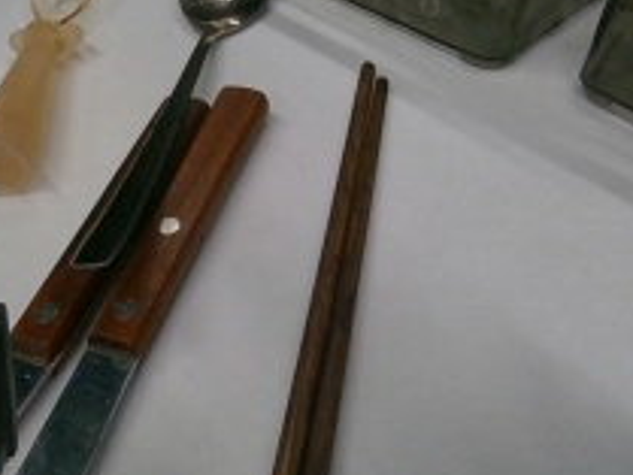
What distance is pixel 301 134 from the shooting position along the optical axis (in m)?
0.207

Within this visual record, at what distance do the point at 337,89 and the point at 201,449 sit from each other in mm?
131

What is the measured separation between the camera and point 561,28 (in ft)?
0.801

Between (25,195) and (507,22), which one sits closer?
(25,195)

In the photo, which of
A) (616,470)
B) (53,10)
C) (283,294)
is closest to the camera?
(616,470)

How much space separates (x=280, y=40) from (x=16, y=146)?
0.102 m

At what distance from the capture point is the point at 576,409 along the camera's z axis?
0.473ft

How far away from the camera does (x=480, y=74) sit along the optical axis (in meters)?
0.226

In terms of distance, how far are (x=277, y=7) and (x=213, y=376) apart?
0.527 ft

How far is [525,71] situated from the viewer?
228 mm

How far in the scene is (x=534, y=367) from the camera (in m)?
0.152

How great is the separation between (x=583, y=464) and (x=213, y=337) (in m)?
0.085

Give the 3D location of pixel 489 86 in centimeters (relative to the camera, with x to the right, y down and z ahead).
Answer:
(5.5, -4.9, 22.2)

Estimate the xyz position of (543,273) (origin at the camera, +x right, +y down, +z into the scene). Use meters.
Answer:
(0.056, 0.009, 0.169)

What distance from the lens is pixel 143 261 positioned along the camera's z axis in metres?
0.161

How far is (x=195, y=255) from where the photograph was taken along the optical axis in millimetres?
175

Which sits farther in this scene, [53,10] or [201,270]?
[53,10]
